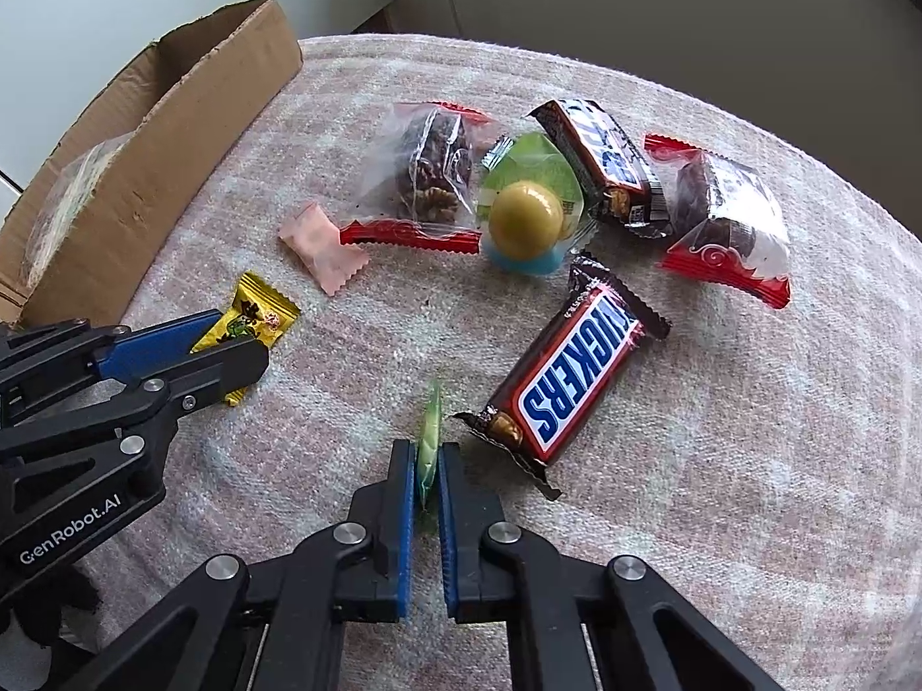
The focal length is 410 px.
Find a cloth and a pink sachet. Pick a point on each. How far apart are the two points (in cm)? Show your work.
Cloth: pixel (714, 462), depth ~ 10.6 cm
Pink sachet: pixel (325, 251), depth ~ 15.8 cm
Offset in the image plane ~ 15.8 cm
Depth offset = 15.8 - 10.6 = 5.2 cm
Distance = sqrt(offset in the image plane**2 + depth offset**2) = sqrt(15.8**2 + 5.2**2) = 16.6 cm
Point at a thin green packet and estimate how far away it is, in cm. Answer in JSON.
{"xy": [431, 442], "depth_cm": 11.7}
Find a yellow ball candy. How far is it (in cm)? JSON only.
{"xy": [526, 218], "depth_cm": 12.6}
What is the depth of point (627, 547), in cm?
10.4
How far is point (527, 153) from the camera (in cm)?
12.9
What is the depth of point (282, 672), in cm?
4.3
